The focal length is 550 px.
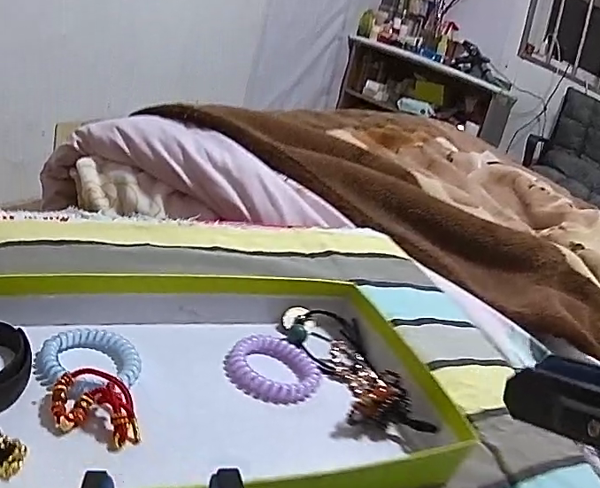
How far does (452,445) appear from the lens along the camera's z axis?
9.93 inches

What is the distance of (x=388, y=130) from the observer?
1.104 metres

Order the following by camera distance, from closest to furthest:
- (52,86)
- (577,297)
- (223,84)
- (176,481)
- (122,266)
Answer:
(176,481) → (122,266) → (577,297) → (52,86) → (223,84)

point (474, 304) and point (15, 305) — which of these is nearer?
point (15, 305)

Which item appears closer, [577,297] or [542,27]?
[577,297]

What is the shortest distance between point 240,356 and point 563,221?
3.191 feet

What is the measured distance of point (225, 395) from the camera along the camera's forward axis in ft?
0.924

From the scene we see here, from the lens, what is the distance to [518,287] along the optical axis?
2.318 ft

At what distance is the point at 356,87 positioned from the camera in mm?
2519

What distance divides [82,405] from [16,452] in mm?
43

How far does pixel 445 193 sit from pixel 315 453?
2.270 ft

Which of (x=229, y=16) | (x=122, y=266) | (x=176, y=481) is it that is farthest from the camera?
(x=229, y=16)

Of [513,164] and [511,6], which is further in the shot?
[511,6]

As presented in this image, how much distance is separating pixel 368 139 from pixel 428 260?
402 mm

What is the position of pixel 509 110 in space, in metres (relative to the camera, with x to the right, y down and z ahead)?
(1.042, -0.670, 2.473)

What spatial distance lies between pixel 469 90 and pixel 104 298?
2421 mm

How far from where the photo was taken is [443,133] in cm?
156.9

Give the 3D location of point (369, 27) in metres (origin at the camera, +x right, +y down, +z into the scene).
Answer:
(0.373, -1.024, 2.435)

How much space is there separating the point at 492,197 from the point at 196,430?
1.021 meters

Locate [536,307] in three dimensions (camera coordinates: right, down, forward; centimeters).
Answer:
(30.5, 6.6, 64.3)

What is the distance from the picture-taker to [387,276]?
1.558 ft

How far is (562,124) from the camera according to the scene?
2.312 m

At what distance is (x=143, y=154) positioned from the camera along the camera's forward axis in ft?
2.224
